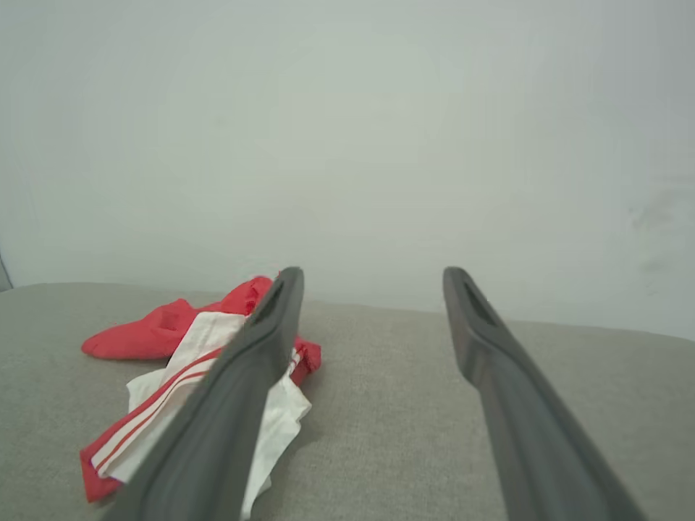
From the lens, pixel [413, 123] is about 0.57 m away.
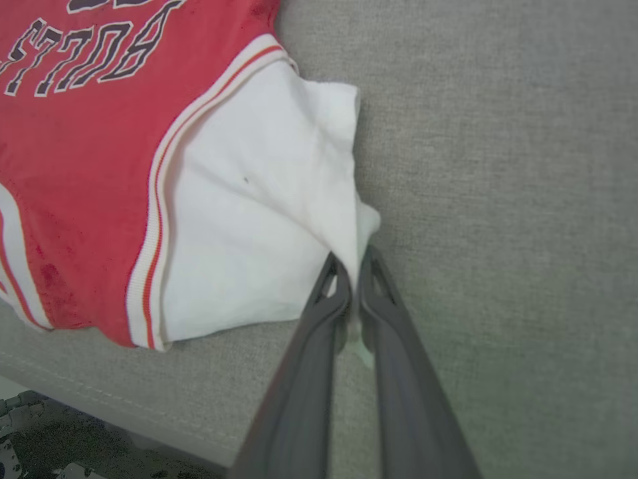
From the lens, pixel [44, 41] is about 0.24 m away.
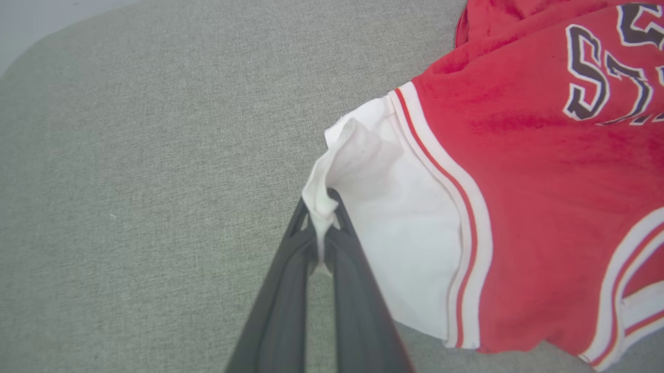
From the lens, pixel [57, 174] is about 0.19 m away.
